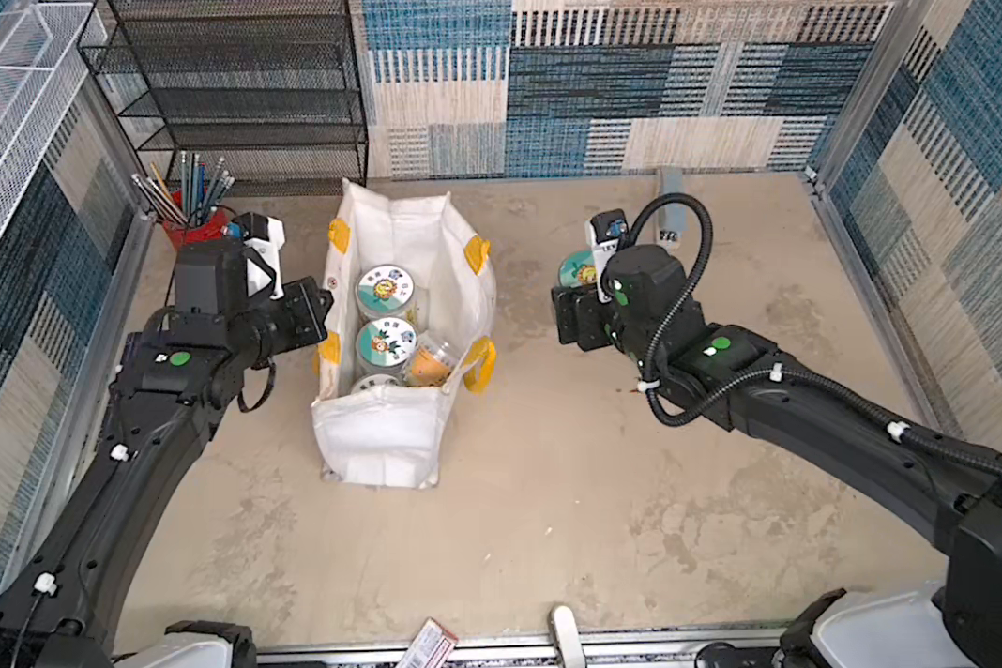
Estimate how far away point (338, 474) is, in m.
0.888
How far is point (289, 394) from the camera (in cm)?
72.8
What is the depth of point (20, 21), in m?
0.891
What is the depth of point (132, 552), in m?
0.472
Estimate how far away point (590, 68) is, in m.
1.104
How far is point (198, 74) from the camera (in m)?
1.098
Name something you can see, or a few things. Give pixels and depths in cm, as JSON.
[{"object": "pens in cup", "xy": [200, 196], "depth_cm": 106.6}, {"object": "black mesh shelf rack", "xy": [186, 68], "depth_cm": 109.0}, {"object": "white clip on rail", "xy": [568, 637], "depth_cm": 76.1}, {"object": "red white card", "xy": [423, 660], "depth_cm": 76.8}]
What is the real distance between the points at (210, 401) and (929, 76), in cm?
102.8
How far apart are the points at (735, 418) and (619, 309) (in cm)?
14.0
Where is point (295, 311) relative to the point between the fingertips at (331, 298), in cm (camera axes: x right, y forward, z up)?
-1.9, -10.1, -0.6
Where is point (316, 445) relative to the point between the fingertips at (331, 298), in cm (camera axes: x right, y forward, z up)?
-1.5, -1.3, -16.5
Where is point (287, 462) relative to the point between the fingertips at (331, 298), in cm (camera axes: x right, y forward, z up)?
-7.6, 10.5, -21.9
